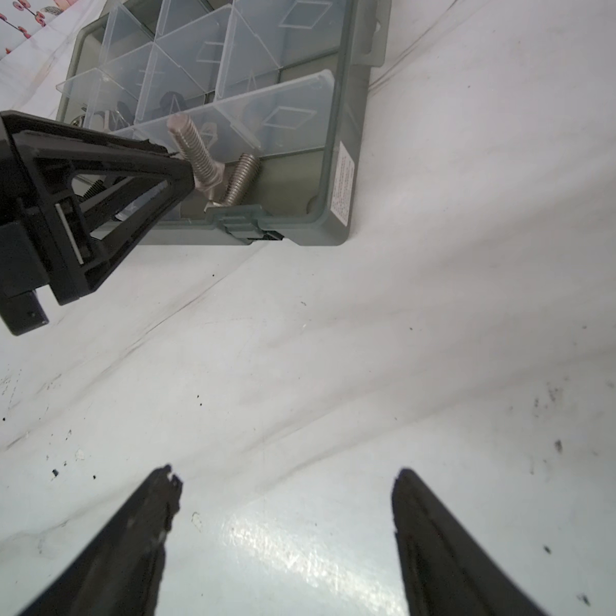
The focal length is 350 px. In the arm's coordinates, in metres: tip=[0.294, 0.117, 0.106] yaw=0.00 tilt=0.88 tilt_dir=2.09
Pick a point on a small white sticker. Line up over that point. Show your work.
Small white sticker: pixel (344, 165)
Going straight down, the gripper lands at: (372, 442)
Gap right in the picture ≈ 0.004 m
Gap up in the picture ≈ 0.129 m
Picture right, in the arm's axes = (cos(yaw), sin(yaw)) = (cos(0.00), sin(0.00)) = (1.000, 0.000)
Picture up, in the arm's axes = (-sin(yaw), cos(yaw)) = (0.000, 1.000)
Move = gap right × picture right + gap up × picture up = 0.004 × (1.000, 0.000) + 0.129 × (0.000, 1.000) = (0.004, 0.129) m
Target = tip + move = (0.294, 0.117) + (0.004, 0.129) = (0.298, 0.246) m
Distance to move = √(0.004² + 0.129²) = 0.129 m
Already lined up (within 0.02 m)? 0.129 ≥ 0.02, so no
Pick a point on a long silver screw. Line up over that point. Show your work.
Long silver screw: pixel (207, 170)
Going straight down, the gripper lands at: (372, 442)
Gap right in the picture ≈ -0.085 m
Gap up in the picture ≈ 0.152 m
Picture right, in the arm's axes = (cos(yaw), sin(yaw)) = (cos(0.00), sin(0.00)) = (1.000, 0.000)
Picture up, in the arm's axes = (-sin(yaw), cos(yaw)) = (0.000, 1.000)
Move = gap right × picture right + gap up × picture up = -0.085 × (1.000, 0.000) + 0.152 × (0.000, 1.000) = (-0.085, 0.152) m
Target = tip + move = (0.294, 0.117) + (-0.085, 0.152) = (0.209, 0.269) m
Distance to move = √((-0.085)² + 0.152²) = 0.174 m
Already lined up (within 0.02 m)? 0.174 ≥ 0.02, so no
